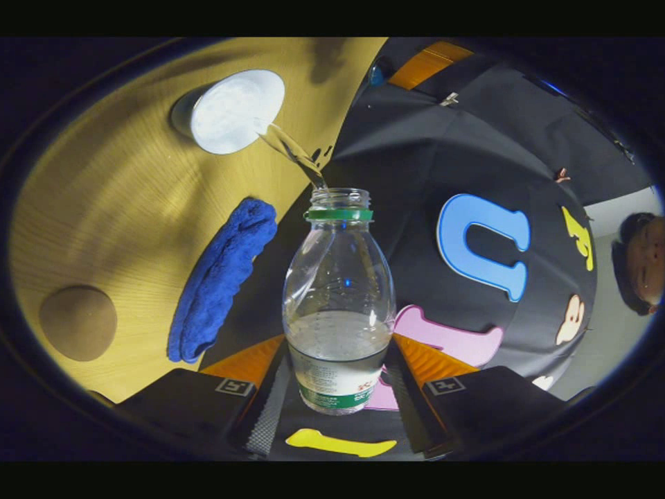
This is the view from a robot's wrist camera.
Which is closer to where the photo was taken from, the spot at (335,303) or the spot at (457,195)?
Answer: spot at (335,303)
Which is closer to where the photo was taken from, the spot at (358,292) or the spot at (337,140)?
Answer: spot at (358,292)
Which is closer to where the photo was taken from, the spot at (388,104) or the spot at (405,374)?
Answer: spot at (405,374)
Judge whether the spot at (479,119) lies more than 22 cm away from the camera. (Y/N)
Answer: Y
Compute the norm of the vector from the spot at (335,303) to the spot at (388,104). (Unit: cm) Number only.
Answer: 51.7
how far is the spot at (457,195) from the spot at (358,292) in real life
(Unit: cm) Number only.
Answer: 42.6
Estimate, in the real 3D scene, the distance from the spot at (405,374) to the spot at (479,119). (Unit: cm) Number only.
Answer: 58.5
